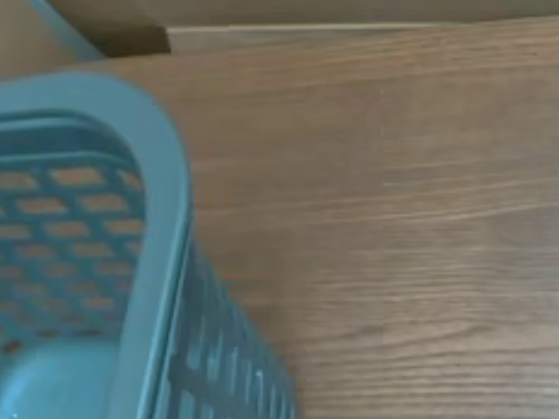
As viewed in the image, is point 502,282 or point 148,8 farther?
point 148,8

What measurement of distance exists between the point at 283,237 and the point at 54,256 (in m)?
0.187

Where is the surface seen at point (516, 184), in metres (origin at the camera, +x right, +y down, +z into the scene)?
(0.171, -0.018, 0.550)

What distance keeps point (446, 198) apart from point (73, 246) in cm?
26.3

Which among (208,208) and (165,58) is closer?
(208,208)

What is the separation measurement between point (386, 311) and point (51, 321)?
235 mm

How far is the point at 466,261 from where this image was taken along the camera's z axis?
53.7 cm

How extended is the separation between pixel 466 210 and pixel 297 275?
132mm

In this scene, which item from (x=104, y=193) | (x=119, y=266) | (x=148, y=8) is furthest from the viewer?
(x=148, y=8)

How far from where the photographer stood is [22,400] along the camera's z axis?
0.607 meters

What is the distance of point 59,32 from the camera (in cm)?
79.4

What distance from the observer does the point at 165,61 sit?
28.43 inches

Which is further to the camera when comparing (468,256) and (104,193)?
(468,256)

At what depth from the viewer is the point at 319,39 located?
69.5 centimetres

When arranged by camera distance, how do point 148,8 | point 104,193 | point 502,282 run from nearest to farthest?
1. point 104,193
2. point 502,282
3. point 148,8

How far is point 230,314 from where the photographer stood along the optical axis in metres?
0.380

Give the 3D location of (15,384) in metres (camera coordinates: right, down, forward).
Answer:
(-0.195, 0.132, 0.609)

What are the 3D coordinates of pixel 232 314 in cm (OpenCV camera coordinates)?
(-2.2, 5.1, 38.5)

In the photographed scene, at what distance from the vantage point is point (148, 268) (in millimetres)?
279

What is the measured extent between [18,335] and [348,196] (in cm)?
26.2

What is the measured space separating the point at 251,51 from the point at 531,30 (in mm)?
236

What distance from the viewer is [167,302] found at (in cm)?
27.4

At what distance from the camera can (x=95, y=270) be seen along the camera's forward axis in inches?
18.78
